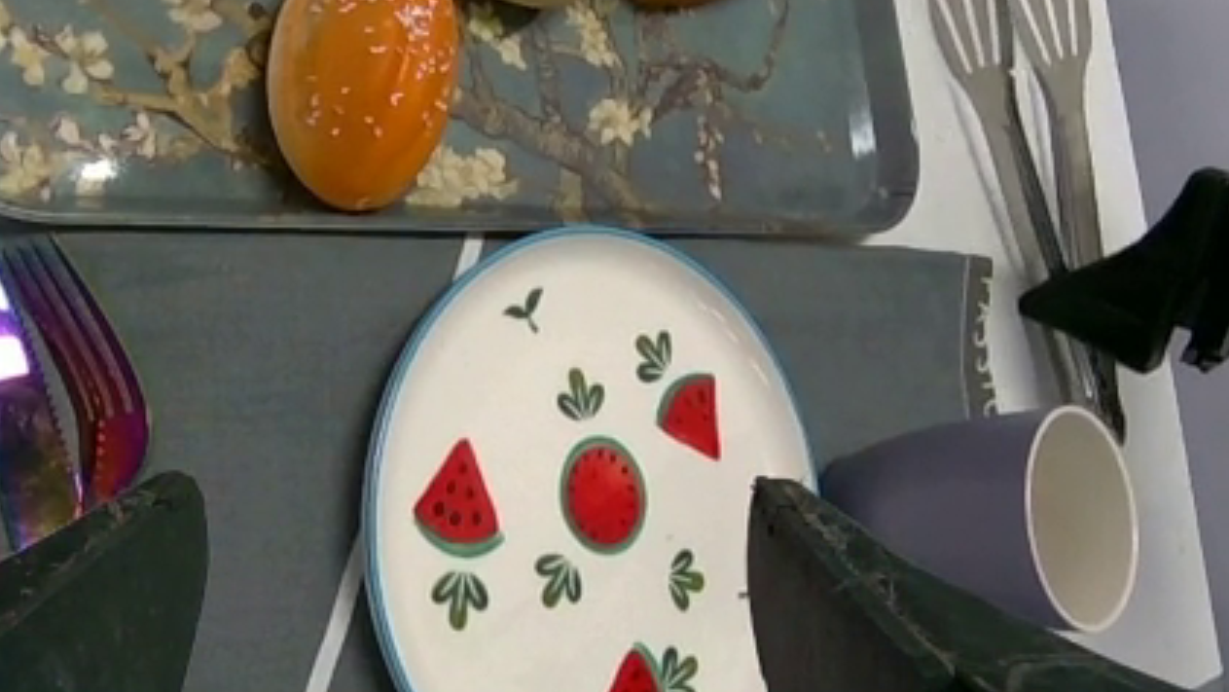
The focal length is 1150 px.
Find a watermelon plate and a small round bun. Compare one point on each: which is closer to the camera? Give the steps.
Watermelon plate: at (535, 684), depth: about 37.1 cm
Small round bun: at (366, 74), depth: about 31.8 cm
Compare the depths: 31.8 < 37.1
Closer: small round bun
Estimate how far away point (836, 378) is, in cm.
49.4
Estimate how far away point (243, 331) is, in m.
0.326
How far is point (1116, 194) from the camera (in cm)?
72.0
